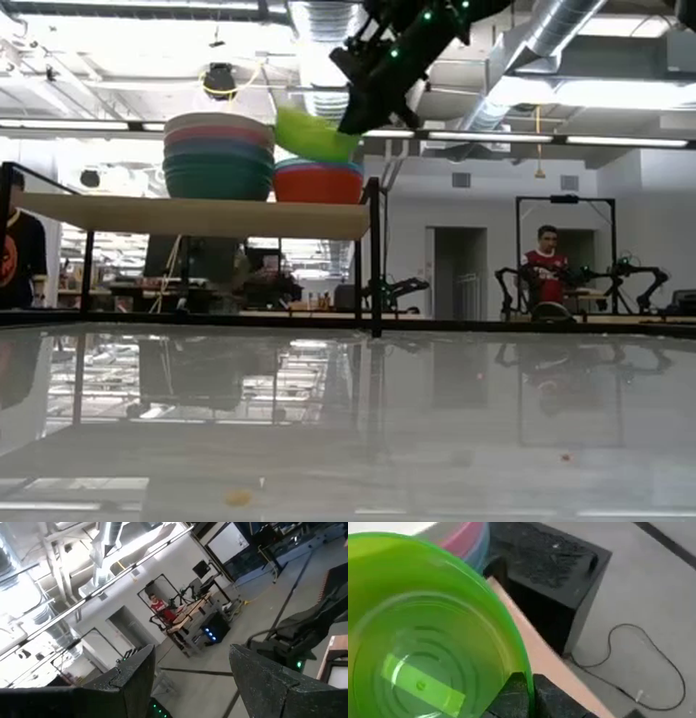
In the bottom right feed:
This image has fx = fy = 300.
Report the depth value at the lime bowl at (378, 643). 0.15 m.
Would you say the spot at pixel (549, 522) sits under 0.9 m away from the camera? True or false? False.
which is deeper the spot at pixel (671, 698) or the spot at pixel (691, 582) The spot at pixel (691, 582).
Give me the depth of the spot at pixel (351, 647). 0.15 m.
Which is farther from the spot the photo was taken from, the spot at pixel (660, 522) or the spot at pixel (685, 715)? The spot at pixel (660, 522).
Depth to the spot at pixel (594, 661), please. 1.34 m.
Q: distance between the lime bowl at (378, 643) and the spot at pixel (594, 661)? 1.26 m.
